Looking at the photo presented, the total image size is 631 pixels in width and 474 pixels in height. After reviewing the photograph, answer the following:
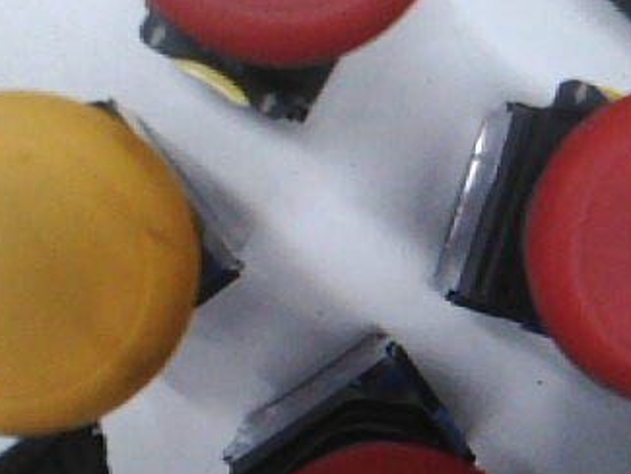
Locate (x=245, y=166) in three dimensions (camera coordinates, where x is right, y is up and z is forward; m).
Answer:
(-0.013, 0.013, 0.179)

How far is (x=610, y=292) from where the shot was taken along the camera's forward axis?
0.11 meters

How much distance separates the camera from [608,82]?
180 millimetres

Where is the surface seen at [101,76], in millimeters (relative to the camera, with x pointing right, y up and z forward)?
(-39, 29, 178)

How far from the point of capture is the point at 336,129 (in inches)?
7.05

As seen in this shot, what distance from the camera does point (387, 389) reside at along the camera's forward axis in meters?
0.16

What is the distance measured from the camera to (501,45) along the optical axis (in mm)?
179

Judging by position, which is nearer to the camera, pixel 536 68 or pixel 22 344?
pixel 22 344

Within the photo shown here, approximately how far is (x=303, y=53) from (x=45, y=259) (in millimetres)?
36

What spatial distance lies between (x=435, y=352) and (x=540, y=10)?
0.223 feet

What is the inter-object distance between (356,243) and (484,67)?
41 millimetres

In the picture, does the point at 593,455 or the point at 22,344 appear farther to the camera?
the point at 593,455

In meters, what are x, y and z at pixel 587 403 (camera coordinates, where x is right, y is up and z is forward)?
(0.053, -0.033, 0.183)

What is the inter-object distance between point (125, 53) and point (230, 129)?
23 millimetres

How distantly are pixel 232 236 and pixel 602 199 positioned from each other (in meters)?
0.09

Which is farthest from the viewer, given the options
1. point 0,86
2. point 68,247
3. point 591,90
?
point 0,86

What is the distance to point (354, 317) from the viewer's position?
181 millimetres

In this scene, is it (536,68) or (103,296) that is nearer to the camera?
(103,296)

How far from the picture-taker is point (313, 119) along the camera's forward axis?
7.04 inches

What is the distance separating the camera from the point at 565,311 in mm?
107

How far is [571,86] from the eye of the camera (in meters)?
0.14

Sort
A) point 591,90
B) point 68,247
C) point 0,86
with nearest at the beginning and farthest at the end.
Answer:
1. point 68,247
2. point 591,90
3. point 0,86

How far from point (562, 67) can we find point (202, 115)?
0.07 metres
